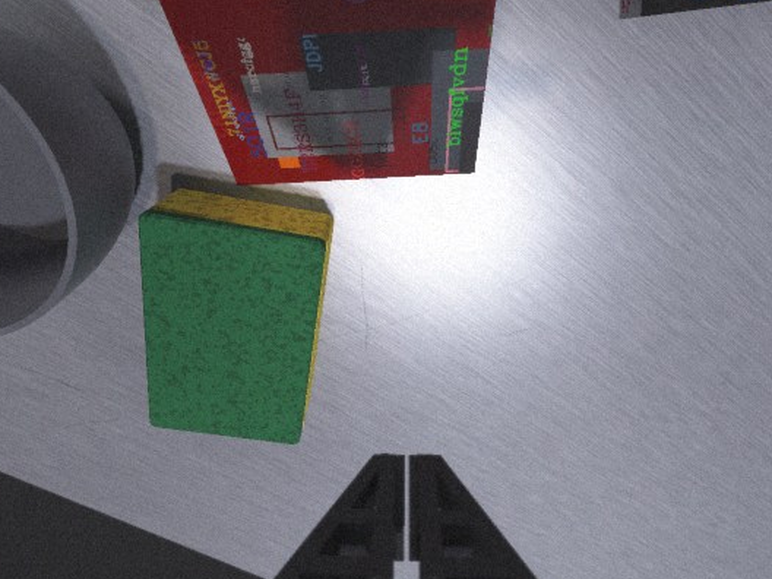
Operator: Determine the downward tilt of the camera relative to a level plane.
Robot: 62°
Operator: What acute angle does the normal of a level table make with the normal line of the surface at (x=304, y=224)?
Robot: 89°
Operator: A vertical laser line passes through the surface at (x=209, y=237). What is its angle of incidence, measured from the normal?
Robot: 0°
